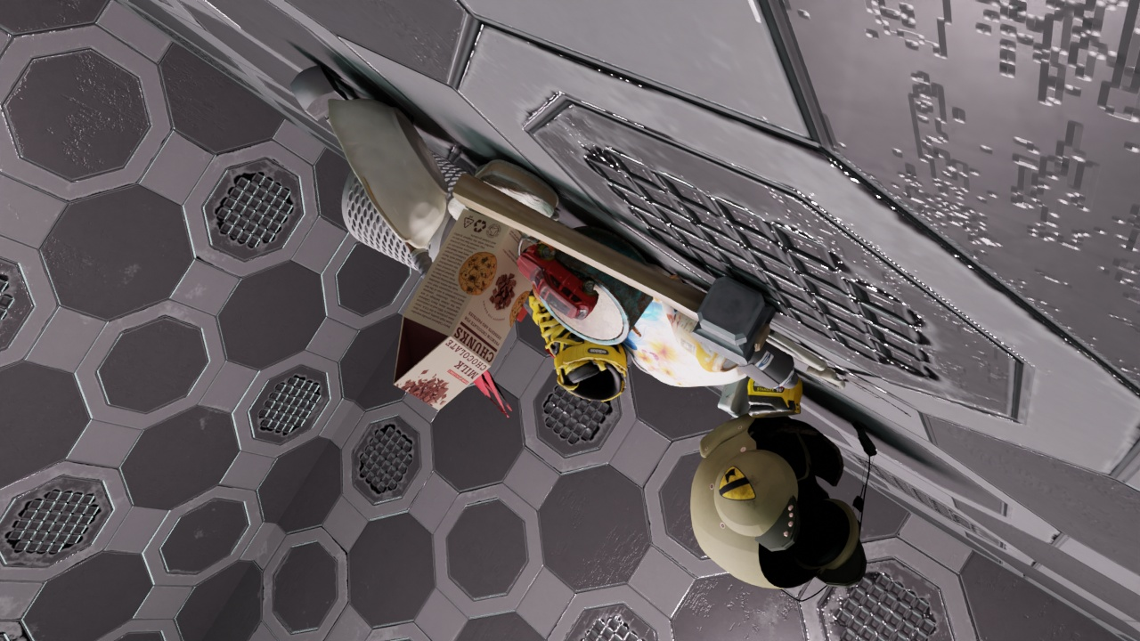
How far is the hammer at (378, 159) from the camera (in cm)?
98.5
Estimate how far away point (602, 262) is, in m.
0.719
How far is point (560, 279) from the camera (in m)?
0.788
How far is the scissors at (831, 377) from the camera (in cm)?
79.0
